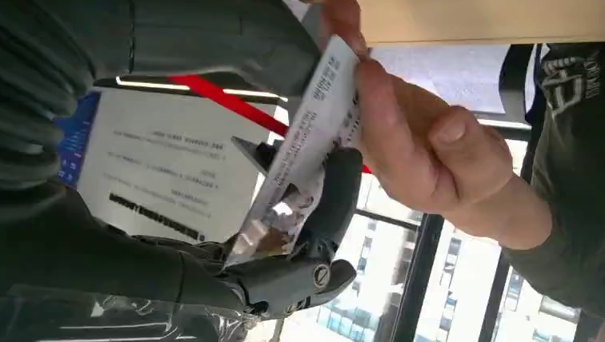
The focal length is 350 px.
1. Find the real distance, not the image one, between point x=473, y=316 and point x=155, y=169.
3.47 m
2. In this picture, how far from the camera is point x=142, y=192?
3.85 m
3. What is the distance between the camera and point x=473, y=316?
3.01 m
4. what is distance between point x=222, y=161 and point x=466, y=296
2.54 m
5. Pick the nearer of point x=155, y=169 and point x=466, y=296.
point x=466, y=296
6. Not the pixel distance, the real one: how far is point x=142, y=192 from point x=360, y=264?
2.54 m
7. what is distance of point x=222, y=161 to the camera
3.33 m
